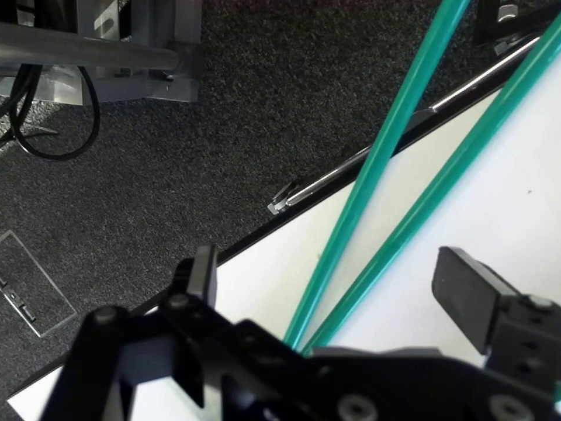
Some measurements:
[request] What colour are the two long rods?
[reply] The two long rods are green.
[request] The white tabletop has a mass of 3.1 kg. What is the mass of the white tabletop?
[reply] The white tabletop has a mass of 3.1 kg.
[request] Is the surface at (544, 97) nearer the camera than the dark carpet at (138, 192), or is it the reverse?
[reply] surface at (544, 97)
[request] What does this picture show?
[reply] A black gripper is over a white tabletop where two long green rods lie, with dark carpet, black cables and a metal frame beyond the table's edge.
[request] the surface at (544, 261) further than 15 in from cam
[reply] No.
